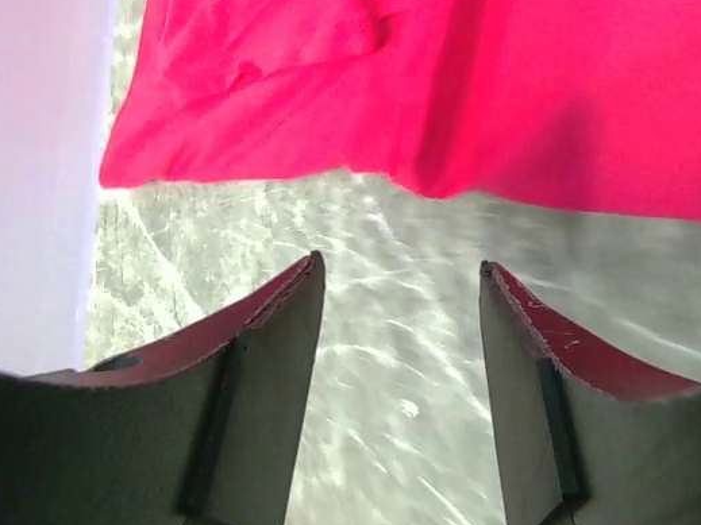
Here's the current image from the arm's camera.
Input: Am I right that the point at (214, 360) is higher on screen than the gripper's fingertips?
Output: no
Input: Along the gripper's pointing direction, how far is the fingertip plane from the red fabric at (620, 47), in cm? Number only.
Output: 10.6
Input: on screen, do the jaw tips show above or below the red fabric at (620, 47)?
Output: below
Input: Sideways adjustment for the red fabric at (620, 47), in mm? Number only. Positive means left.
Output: -85
